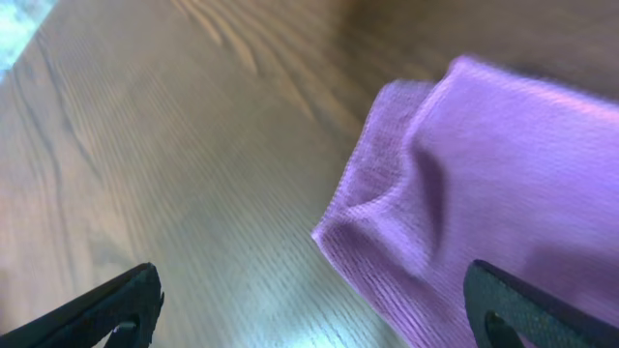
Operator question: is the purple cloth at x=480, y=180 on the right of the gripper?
yes
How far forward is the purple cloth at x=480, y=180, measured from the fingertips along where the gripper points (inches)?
2 in
